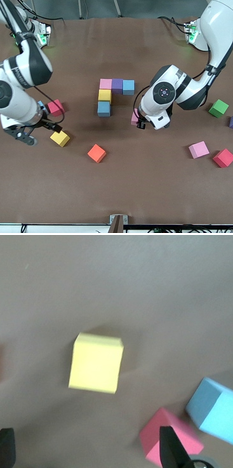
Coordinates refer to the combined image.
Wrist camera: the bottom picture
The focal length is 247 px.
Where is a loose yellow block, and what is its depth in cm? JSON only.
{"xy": [95, 362], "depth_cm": 31.5}
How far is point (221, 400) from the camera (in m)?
0.327
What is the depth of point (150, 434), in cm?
36.5
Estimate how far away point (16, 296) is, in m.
0.354
